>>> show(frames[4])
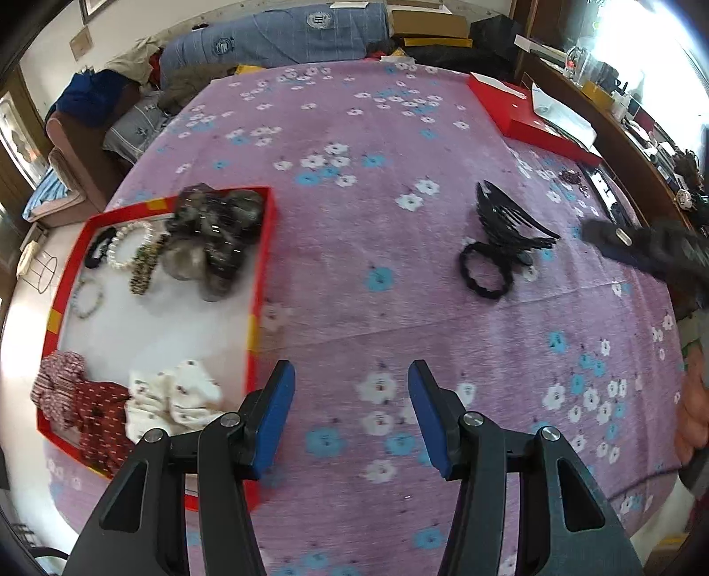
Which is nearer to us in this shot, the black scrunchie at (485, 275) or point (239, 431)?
point (239, 431)
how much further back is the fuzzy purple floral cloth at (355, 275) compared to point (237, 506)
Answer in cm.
17
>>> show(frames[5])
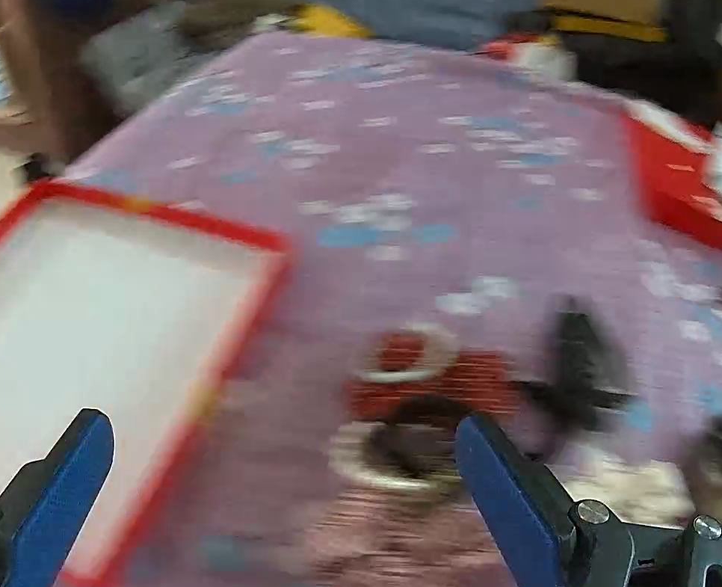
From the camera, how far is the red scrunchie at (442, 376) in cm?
25
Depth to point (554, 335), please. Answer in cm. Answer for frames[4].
20
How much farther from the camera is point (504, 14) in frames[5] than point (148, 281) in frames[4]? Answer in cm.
109
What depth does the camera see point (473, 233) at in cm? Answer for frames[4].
24
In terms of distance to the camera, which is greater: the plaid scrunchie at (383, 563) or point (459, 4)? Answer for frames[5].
point (459, 4)
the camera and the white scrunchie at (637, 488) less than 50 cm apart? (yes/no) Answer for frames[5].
yes
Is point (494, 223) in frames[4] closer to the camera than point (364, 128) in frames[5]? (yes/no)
yes
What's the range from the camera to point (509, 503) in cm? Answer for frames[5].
8
